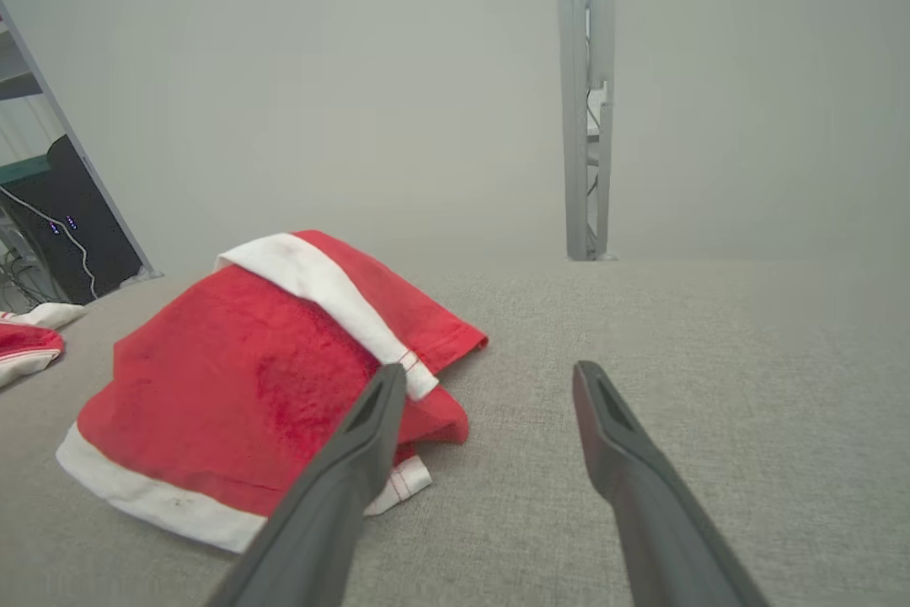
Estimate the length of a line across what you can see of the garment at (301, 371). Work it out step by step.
Physical size ≈ 14.0 cm
Endpoints: (207, 542), (366, 255)
Size in the image = √((366 - 207)² + (542 - 255)²) = 328 px
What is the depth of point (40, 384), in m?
0.339
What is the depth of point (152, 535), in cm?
20.0
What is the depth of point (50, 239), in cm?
133.6
